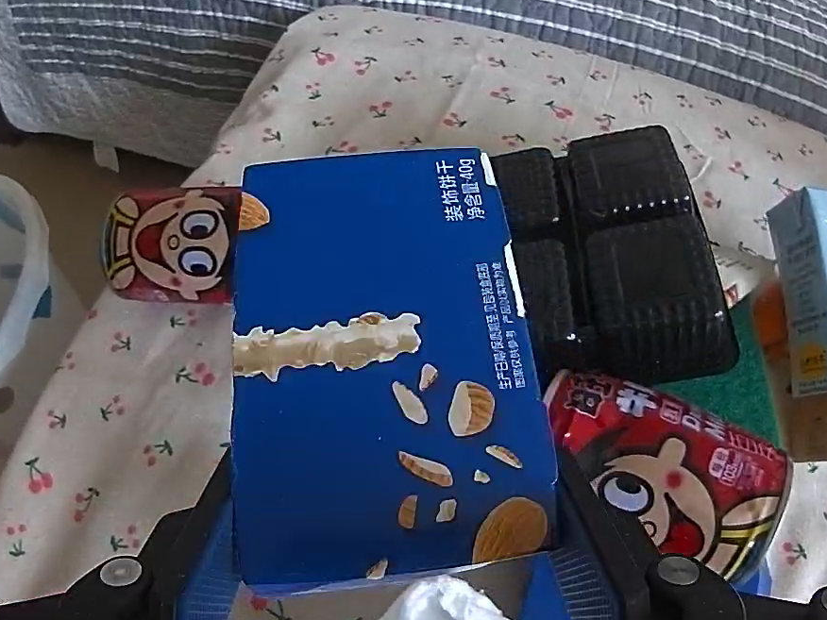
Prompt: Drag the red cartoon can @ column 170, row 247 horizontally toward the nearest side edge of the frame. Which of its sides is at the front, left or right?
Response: Left

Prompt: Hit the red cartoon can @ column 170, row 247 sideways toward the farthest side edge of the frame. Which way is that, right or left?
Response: Right

